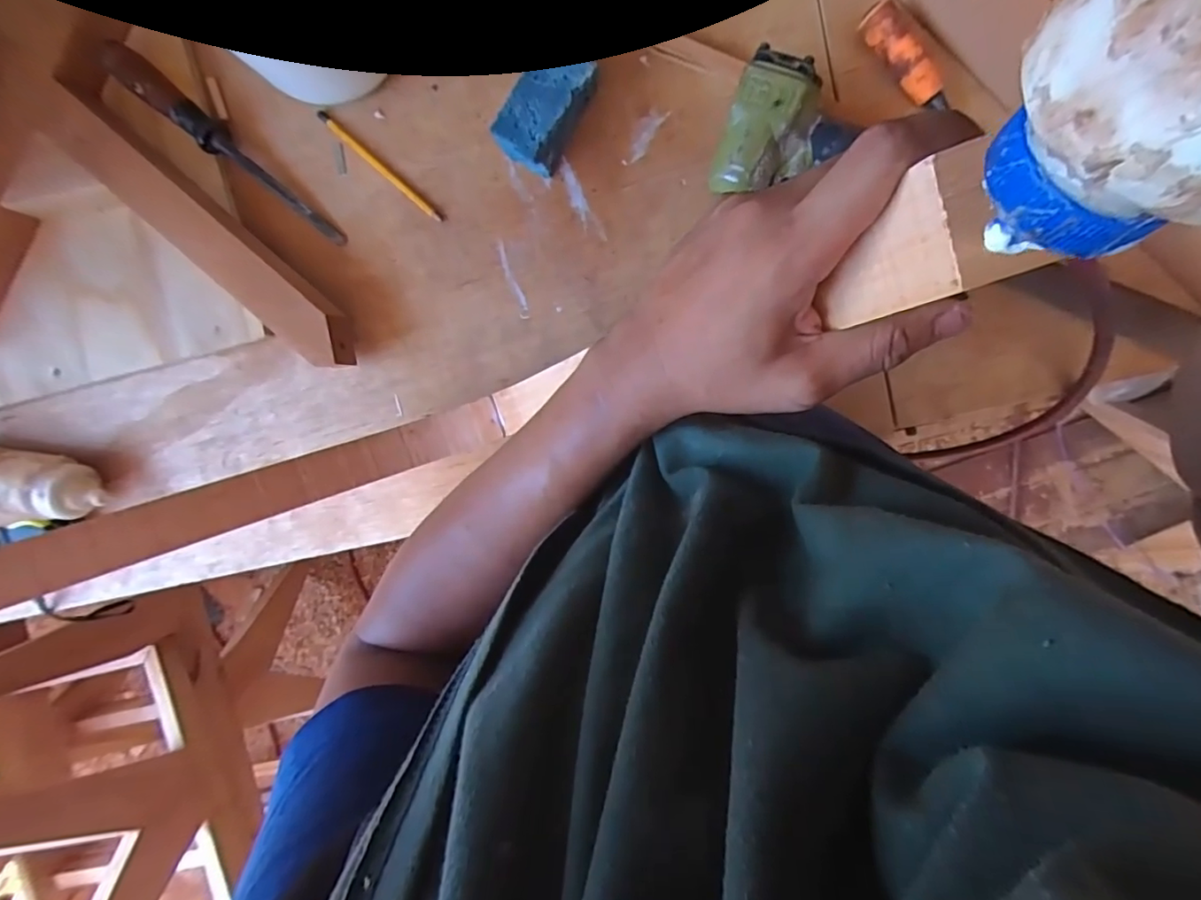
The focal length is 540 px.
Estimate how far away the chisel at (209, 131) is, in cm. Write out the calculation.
Edge pixels: (102, 47), (346, 243)
Actual span across the line of sight ≈ 29.7 cm
Apparent span = √((346 − 102)² + (243 − 47)²) = 313 px
Depth = focal length × actual span ÷ apparent span = 540 × 29.7 ÷ 313 = 51.2 cm
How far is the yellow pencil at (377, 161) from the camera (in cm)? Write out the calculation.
Edge pixels: (317, 112), (443, 220)
Actual span across the line of sight ≈ 16.2 cm
Apparent span = √((443 − 317)² + (220 − 112)²) = 166 px
Depth = focal length × actual span ÷ apparent span = 540 × 16.2 ÷ 166 = 52.7 cm
